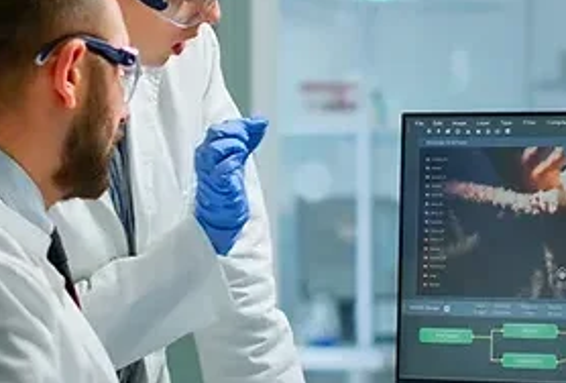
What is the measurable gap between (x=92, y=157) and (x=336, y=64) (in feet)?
15.1

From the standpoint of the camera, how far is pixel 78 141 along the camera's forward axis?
6.51 feet

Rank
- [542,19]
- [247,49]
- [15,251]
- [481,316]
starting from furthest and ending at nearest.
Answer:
[542,19] → [247,49] → [481,316] → [15,251]

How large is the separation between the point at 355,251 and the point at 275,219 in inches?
82.7

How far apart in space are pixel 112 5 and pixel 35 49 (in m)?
0.12

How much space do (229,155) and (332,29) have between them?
13.0 feet

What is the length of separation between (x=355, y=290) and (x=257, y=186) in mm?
3502

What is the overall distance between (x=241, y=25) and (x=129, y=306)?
68.0 inches

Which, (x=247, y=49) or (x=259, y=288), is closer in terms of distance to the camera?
(x=259, y=288)

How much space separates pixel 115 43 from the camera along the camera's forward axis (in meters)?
1.98

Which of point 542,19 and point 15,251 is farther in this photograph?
point 542,19

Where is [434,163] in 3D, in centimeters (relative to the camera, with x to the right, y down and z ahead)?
(19, -4, 257)

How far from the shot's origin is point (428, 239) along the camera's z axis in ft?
8.42

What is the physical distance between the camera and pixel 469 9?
21.2ft

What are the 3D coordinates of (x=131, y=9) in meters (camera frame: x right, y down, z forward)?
(-0.19, -0.23, 2.57)

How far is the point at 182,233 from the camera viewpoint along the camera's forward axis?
263cm

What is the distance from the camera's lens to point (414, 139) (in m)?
2.58

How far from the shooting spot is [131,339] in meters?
2.61

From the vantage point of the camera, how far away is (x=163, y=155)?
283cm

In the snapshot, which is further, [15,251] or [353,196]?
[353,196]

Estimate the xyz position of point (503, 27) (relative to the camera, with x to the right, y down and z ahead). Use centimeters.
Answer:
(71, -53, 645)

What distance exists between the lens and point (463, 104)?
21.0ft

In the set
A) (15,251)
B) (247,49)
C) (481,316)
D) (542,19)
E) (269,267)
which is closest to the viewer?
(15,251)
